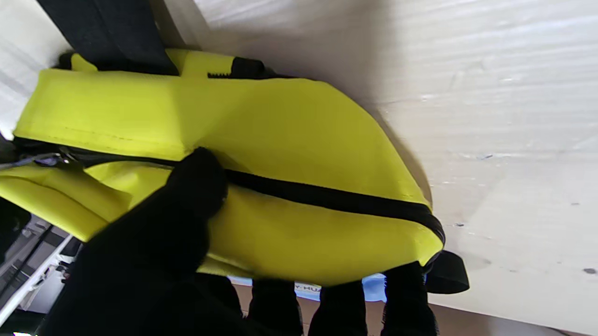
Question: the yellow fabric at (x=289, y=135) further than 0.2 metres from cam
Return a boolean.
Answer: false

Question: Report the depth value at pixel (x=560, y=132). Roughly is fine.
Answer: That's 0.11 metres.

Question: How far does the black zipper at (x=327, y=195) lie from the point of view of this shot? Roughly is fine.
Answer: It's 0.11 metres away.

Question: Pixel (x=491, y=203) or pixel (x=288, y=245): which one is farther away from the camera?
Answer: Pixel (x=491, y=203), by depth.

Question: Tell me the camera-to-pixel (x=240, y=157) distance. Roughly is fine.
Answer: Somewhere near 0.11 metres.

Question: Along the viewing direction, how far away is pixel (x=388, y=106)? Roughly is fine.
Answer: 0.12 metres from the camera.

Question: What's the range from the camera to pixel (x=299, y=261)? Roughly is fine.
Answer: Close to 0.10 metres.

